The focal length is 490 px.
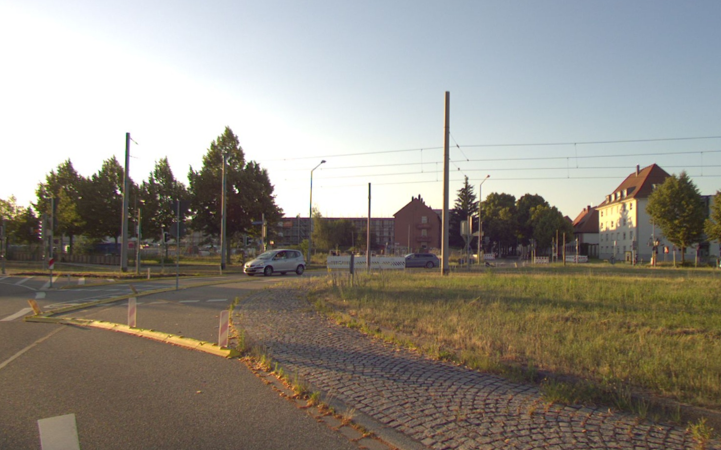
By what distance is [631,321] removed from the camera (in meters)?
6.87

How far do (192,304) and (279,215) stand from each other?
45343 mm

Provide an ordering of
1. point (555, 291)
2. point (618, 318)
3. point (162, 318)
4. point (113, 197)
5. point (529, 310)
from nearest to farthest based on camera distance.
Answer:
point (618, 318), point (529, 310), point (162, 318), point (555, 291), point (113, 197)

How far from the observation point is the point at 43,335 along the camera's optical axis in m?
8.74

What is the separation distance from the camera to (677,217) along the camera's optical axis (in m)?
62.4

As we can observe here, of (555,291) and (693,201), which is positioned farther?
(693,201)

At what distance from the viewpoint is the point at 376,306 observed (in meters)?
9.78

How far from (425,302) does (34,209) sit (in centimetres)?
7473

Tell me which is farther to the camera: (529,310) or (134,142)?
(134,142)

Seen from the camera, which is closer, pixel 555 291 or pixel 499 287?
pixel 555 291

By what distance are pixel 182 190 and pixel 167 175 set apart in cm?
244

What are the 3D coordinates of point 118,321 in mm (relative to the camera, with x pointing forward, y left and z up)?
(10198, 4871, -1900)

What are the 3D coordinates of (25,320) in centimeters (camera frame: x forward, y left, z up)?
(1066, 695, -194)

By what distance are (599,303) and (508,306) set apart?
1691 mm

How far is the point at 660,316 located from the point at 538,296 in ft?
9.92

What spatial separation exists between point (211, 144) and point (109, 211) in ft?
57.8

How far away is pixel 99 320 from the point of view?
392 inches

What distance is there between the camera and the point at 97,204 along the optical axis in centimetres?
6371

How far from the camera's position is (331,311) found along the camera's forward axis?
10.1 meters

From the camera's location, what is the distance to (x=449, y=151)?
901 inches

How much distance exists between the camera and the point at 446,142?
2294cm

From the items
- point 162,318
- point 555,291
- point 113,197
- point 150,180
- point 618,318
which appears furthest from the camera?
point 113,197

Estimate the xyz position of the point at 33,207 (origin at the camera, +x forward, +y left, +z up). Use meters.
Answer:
(69.52, 44.10, 2.23)
